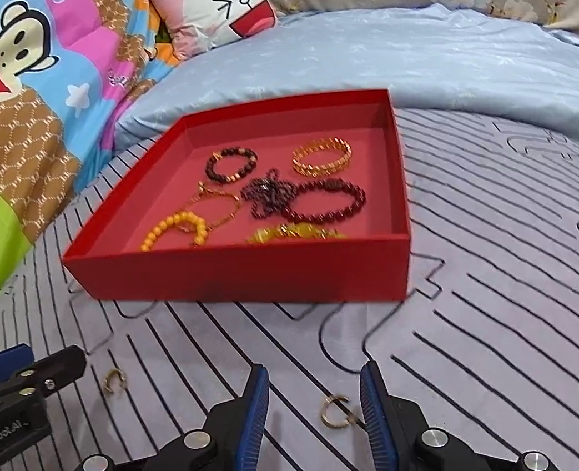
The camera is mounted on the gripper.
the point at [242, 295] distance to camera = 20.6 centimeters
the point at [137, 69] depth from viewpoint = 63.3 centimeters
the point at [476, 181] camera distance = 25.9 centimeters
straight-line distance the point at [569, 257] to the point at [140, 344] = 30.0 centimeters
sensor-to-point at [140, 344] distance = 20.7 centimeters
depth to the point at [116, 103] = 54.0 centimeters
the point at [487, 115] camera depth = 35.9 centimeters
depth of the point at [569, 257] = 18.0 centimeters
